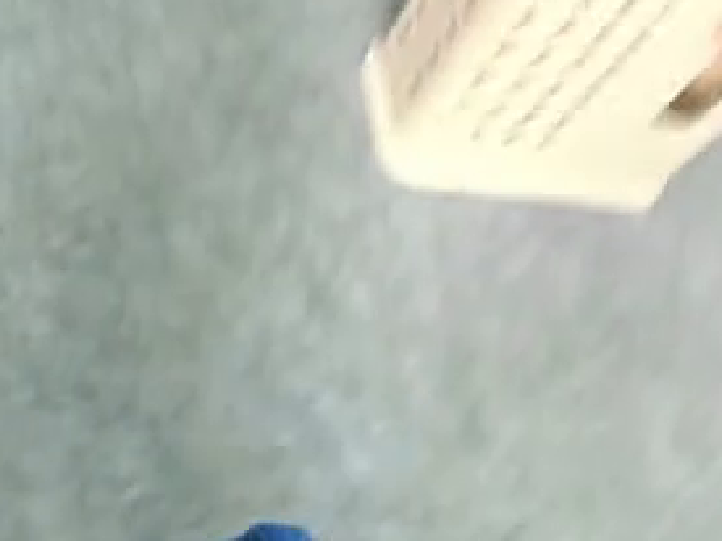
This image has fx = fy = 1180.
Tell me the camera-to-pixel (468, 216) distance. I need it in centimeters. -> 49.8 cm
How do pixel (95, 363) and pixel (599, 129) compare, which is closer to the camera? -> Pixel (95, 363)
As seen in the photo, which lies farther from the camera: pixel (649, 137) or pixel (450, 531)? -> Pixel (649, 137)
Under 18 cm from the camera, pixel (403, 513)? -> No
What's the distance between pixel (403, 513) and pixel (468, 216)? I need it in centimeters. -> 13.9 cm
